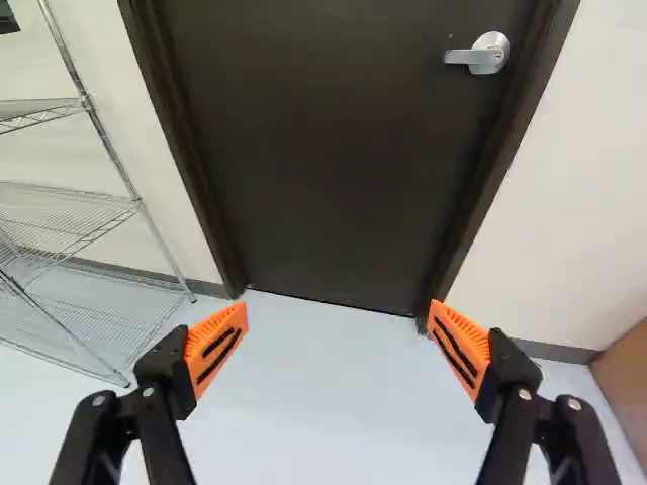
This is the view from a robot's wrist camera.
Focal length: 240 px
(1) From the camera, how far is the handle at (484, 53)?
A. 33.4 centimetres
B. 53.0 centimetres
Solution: B.
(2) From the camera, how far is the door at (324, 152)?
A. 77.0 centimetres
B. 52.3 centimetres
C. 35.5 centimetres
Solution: A.
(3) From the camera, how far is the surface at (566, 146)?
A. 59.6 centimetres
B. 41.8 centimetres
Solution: A.
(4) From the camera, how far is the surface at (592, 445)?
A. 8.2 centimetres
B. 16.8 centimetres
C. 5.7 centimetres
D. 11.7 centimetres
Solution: A.
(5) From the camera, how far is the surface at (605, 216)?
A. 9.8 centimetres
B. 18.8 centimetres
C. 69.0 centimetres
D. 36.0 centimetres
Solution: C.
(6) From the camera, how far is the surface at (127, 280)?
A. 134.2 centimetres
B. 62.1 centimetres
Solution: A.
